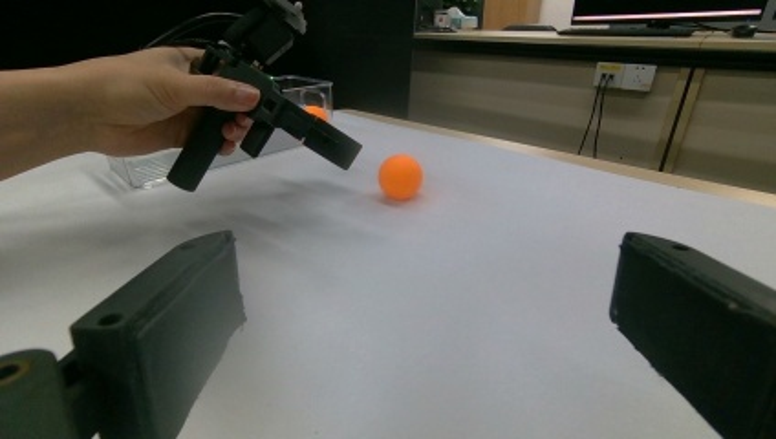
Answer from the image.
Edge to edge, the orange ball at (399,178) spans 36 millimetres.
